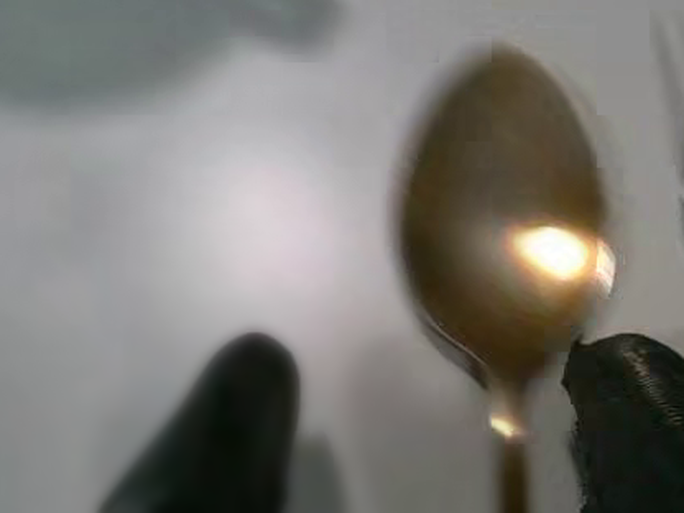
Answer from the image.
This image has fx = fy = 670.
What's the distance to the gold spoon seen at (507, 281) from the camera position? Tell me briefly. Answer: I'd estimate 11.1 cm.
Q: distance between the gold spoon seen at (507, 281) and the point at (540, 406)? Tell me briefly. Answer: It's about 2.2 cm.
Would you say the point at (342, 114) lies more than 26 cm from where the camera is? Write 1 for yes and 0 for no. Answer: 0
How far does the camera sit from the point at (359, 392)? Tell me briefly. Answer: Looks like 11.3 cm.
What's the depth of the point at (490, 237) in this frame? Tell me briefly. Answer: Approximately 11.4 cm.
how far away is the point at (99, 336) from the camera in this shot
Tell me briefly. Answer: The point at (99, 336) sits about 12.0 cm away.
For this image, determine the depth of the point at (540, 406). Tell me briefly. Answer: Approximately 10.7 cm.
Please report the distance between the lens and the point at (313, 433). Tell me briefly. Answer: 11.1 cm, roughly.
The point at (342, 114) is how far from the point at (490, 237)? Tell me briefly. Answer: About 4.1 cm, straight-line.
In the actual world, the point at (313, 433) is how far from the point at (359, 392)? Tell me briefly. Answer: About 1.0 cm, straight-line.
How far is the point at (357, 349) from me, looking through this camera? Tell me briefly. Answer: Roughly 11.6 cm from the viewpoint.
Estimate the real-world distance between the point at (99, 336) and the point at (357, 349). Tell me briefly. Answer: About 4.6 cm, straight-line.
